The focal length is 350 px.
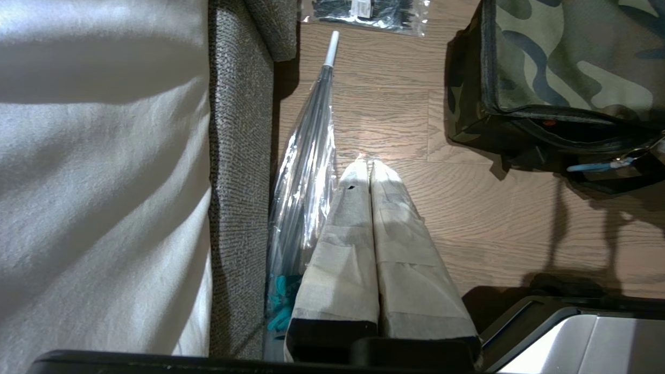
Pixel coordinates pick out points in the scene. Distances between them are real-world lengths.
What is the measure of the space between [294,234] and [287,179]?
0.098 m

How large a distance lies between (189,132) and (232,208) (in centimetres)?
10.4

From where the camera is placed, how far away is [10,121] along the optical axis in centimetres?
11.8

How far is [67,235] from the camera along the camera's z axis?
142 mm

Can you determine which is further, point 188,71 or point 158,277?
point 188,71

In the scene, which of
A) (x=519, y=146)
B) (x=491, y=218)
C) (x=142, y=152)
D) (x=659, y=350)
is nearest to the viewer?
(x=142, y=152)

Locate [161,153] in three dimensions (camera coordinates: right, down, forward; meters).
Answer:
(-0.103, -0.020, 0.209)

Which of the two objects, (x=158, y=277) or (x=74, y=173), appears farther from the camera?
(x=158, y=277)

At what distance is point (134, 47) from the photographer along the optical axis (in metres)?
0.180

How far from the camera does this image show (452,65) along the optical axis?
61.5 cm

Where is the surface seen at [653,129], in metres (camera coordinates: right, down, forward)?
(0.421, -0.076, 0.451)

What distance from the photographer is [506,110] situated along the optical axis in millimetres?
446

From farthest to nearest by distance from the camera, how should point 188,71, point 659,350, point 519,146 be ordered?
point 519,146, point 659,350, point 188,71

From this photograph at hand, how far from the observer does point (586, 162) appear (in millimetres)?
561

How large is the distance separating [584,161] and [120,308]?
655mm

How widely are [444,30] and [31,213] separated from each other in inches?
26.38

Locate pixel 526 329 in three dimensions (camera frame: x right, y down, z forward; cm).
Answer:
(20.7, 15.2, 36.5)

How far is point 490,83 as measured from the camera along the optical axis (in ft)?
1.489

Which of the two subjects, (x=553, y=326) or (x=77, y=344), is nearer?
(x=77, y=344)

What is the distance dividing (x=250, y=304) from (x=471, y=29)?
49.3cm

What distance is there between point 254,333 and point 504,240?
441mm

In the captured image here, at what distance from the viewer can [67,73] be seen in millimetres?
140

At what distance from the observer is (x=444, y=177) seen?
2.012 ft
